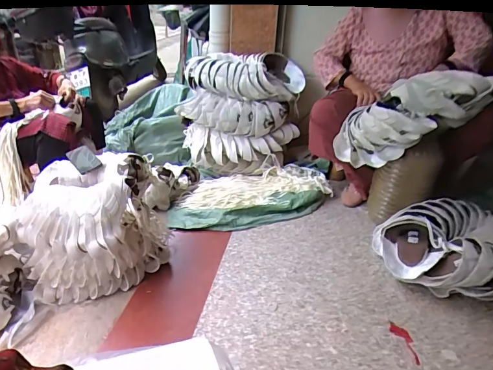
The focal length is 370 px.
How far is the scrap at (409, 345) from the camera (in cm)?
96.3
